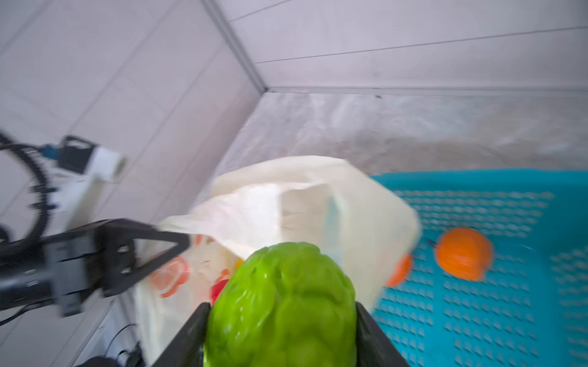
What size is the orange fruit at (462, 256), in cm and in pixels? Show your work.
Physical span ≈ 5.7 cm
Edge pixels: (451, 274), (477, 232)
Span in pixels = √((477 - 451)² + (274 - 232)²) = 49 px
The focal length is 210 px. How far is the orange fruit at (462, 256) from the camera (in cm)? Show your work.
Distance from the camera = focal length · physical span / span in pixels = 210 · 5.7 / 49 = 24.4 cm
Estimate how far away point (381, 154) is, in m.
0.408
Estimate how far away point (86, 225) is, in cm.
19.5
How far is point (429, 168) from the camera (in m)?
0.350
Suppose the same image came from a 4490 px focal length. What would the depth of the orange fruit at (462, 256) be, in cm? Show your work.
Distance from the camera = focal length · physical span / span in pixels = 4490 · 5.7 / 49 = 522.3 cm
